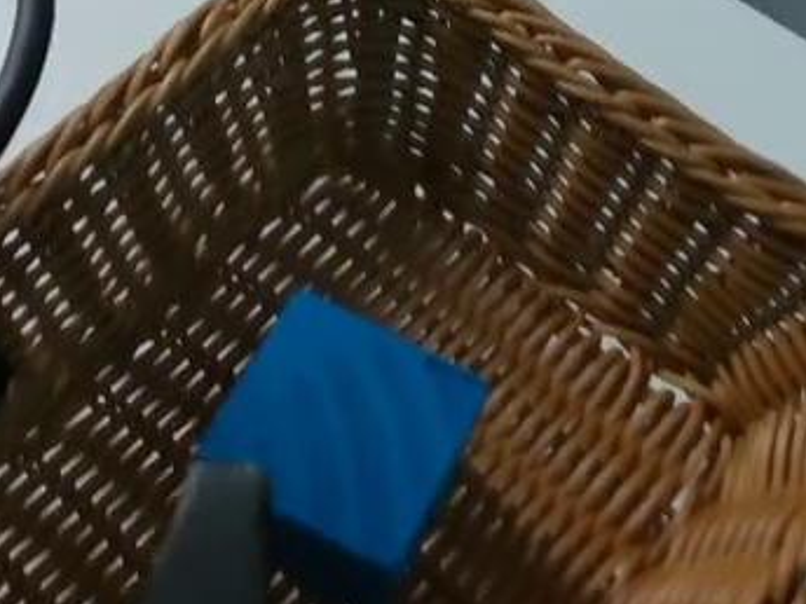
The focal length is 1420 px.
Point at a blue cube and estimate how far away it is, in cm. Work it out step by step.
Pixel: (354, 420)
Opposite edges: (228, 400), (437, 505)
Span in the image = sqrt((437 - 228)^2 + (505 - 400)^2) = 234 px
True span: about 4.9 cm
Distance from the camera = focal length * true span / span in the image = 1420 * 4.9 / 234 = 29.7 cm
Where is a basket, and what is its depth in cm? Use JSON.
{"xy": [718, 422], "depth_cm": 41.7}
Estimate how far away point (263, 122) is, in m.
0.428
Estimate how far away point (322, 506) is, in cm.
29.7
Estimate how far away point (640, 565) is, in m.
0.400
